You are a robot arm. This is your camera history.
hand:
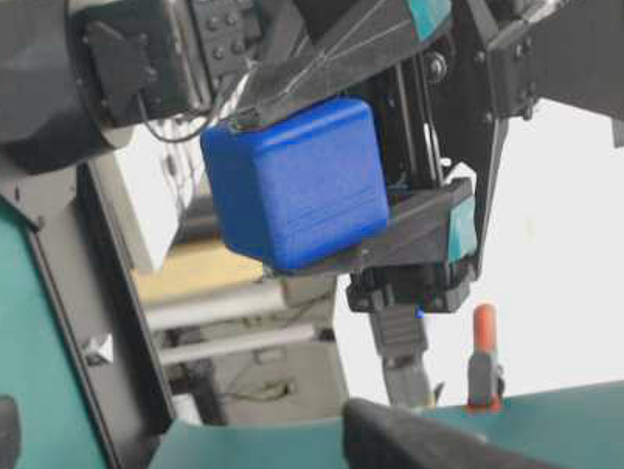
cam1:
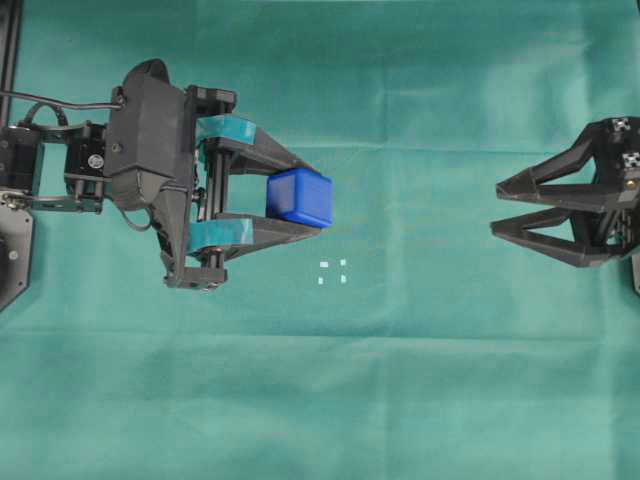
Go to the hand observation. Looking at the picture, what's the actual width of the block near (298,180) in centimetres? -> 5.2 cm
